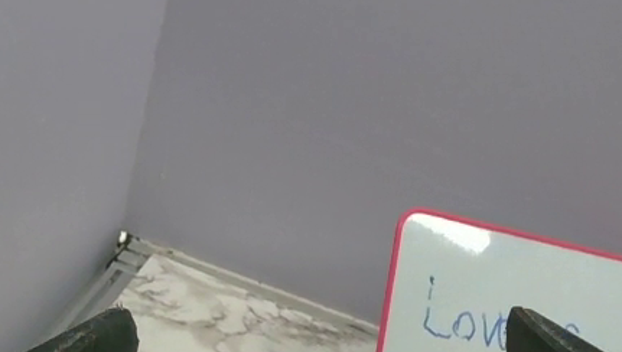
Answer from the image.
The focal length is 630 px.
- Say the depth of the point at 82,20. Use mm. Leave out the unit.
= 574
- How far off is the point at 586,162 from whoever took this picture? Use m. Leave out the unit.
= 0.723
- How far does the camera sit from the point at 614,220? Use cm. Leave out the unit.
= 74.3
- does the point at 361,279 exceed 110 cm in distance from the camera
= Nope.
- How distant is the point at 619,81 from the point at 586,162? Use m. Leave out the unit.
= 0.098
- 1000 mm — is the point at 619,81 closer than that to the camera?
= Yep.
